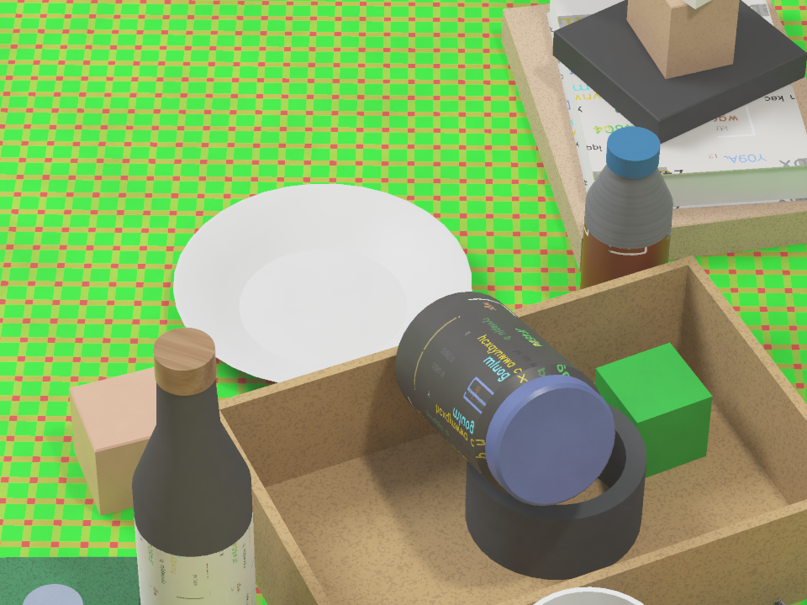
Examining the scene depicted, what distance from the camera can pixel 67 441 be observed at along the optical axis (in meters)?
1.792

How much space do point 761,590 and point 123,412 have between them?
362 millimetres

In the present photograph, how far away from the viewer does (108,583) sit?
1676 millimetres

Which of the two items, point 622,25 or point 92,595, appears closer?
point 92,595

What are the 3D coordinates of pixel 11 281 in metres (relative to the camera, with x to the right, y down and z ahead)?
(-0.236, -0.012, 1.889)

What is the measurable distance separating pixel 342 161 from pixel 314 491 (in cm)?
28.7

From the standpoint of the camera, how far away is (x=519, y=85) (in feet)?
6.612

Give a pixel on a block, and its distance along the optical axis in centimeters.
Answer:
(660, 405), 174.5 centimeters

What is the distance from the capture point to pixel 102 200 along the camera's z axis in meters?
1.944

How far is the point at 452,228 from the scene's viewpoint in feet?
6.323

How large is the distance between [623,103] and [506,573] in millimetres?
340

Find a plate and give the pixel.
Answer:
(313, 276)

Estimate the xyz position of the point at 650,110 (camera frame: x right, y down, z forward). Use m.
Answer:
(0.148, -0.115, 1.889)

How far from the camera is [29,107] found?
200.8 centimetres

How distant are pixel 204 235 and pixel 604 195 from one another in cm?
25.8

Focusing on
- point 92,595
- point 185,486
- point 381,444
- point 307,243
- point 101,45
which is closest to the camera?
point 185,486

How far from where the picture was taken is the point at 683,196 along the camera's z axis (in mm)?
1894

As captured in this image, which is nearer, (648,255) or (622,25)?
(648,255)

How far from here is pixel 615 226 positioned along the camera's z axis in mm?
1780
